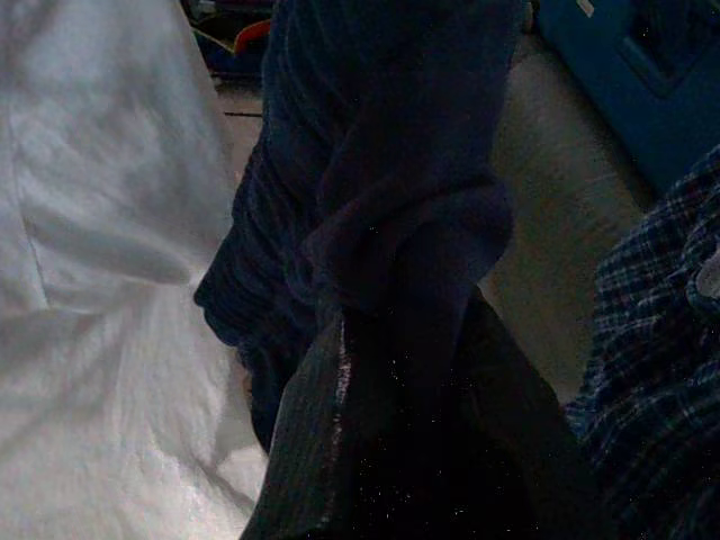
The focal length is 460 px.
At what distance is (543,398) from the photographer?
61 mm

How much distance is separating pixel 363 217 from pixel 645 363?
0.814 feet

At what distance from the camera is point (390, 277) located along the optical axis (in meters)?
0.066

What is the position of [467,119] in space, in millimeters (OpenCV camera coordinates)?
(16, -21, 67)

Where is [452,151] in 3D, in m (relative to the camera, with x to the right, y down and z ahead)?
(0.014, -0.017, 0.067)

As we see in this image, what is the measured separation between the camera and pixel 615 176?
54.6 centimetres

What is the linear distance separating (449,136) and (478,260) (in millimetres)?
19

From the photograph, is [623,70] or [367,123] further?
[623,70]

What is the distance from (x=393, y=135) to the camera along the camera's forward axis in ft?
0.221

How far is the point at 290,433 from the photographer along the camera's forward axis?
2.42 inches

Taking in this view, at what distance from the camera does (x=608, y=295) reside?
1.093 feet

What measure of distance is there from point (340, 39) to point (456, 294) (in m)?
0.045

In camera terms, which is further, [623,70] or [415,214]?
[623,70]

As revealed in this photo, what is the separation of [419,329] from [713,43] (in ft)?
1.817

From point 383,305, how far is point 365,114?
0.097 feet

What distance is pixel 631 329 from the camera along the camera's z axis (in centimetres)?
25.7

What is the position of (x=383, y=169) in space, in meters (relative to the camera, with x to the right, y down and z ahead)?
(0.003, -0.014, 0.068)

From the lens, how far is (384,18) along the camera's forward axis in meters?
0.067

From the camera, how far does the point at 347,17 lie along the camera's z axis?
7.0cm

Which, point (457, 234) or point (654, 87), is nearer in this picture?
point (457, 234)
